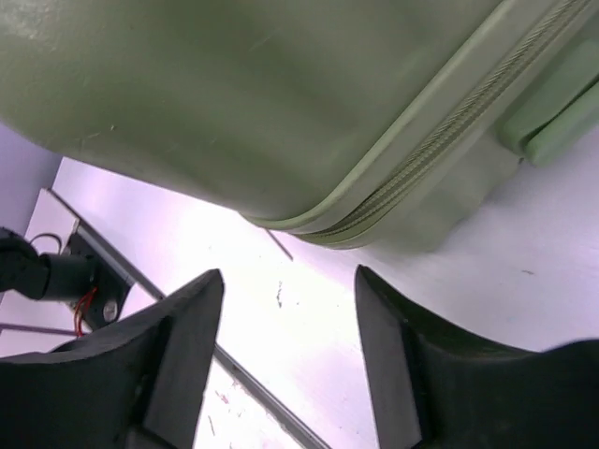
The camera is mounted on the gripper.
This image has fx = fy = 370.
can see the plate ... no
